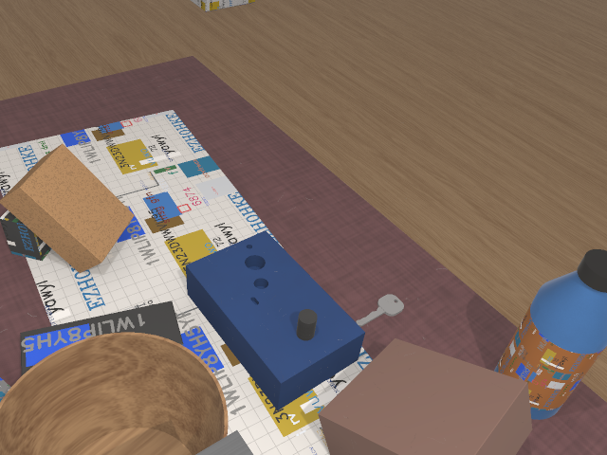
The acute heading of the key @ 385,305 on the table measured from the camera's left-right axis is 37°.
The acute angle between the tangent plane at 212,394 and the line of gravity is 4°.
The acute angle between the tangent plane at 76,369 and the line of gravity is 6°.
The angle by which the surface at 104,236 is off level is 48°.
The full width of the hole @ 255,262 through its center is 1.9 cm.
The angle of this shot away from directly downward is 48°.
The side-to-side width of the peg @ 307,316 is 1.5 cm.
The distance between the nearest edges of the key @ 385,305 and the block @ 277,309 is 2.4 cm.
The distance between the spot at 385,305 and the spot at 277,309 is 12.1 cm.
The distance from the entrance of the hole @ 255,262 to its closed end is 1.5 cm.
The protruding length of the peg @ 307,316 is 2.2 cm.
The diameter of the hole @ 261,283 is 1.3 cm.
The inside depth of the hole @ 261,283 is 1.1 cm.
